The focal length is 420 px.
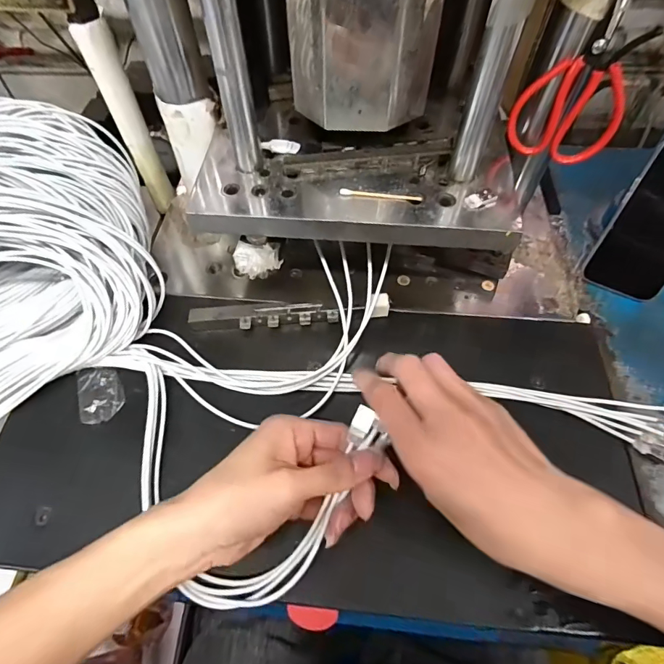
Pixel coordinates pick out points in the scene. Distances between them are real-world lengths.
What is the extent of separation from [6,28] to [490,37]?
81.76 inches

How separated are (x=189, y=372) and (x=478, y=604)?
0.295 meters

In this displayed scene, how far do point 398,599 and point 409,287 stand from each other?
0.928 feet

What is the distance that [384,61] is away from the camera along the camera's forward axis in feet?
0.986

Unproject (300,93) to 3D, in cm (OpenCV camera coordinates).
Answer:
(-2.7, -19.7, 34.3)

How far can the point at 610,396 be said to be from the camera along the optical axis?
0.395 m

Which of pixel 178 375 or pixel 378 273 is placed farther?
pixel 378 273

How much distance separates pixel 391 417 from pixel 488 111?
240mm

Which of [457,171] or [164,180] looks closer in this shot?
[457,171]

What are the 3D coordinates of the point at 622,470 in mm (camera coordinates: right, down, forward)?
(240, 114, 362)

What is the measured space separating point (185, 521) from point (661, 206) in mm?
514

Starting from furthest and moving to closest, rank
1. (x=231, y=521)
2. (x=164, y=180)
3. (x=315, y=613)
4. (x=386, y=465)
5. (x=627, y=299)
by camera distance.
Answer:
(x=164, y=180)
(x=627, y=299)
(x=315, y=613)
(x=386, y=465)
(x=231, y=521)

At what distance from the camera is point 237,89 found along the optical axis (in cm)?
32.0

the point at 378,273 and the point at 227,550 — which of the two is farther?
the point at 378,273

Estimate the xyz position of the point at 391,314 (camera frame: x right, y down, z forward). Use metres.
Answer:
(0.061, -0.019, 0.445)

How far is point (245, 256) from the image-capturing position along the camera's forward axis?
37.8cm

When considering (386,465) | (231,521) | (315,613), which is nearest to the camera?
(231,521)

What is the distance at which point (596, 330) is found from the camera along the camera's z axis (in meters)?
0.428

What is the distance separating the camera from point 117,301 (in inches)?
15.38

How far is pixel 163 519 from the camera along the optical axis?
10.26 inches

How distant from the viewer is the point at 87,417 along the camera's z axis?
1.265ft

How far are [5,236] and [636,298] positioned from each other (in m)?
0.604

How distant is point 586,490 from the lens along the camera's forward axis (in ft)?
0.793
